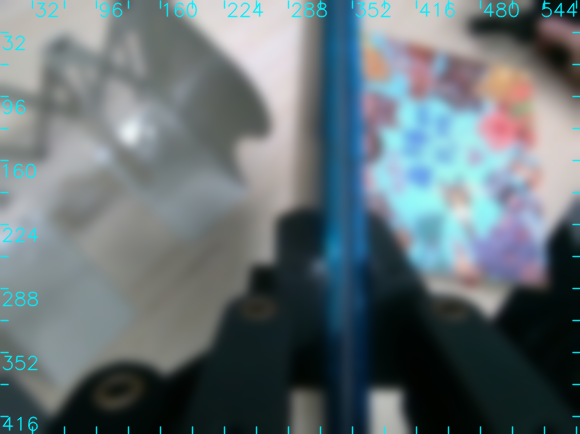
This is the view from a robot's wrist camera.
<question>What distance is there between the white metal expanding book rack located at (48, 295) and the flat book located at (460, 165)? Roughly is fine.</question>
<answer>Around 424 millimetres</answer>
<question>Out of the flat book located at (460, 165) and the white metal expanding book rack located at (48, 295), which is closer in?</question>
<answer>The white metal expanding book rack</answer>
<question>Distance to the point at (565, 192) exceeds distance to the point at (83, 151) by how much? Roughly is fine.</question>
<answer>Around 111 millimetres</answer>
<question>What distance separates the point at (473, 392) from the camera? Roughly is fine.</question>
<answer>Around 52 millimetres</answer>
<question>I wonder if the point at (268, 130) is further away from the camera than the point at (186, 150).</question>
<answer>No</answer>
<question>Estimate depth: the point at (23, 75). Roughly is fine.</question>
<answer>Around 409 millimetres</answer>
